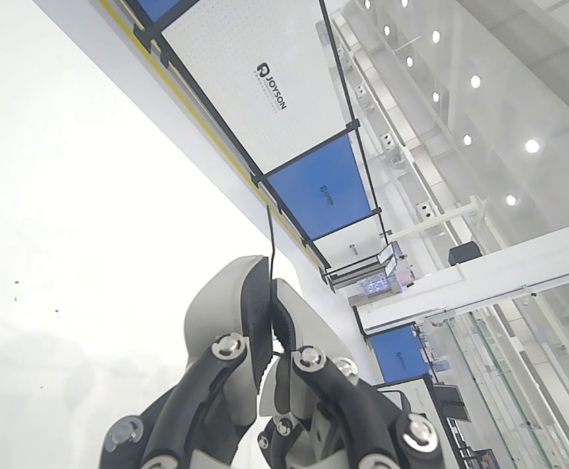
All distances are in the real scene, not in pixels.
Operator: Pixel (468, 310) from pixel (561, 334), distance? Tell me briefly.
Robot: About 1.48 meters.
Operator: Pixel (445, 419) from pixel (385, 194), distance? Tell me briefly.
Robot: About 5.14 meters.
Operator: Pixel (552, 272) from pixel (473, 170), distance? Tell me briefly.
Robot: About 2.27 meters.
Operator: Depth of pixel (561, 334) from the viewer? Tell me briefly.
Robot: 4.18 meters or so.
